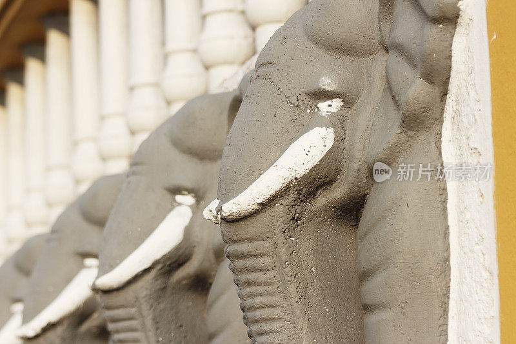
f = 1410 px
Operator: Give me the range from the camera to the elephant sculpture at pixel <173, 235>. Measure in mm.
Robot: Maybe 2897mm.
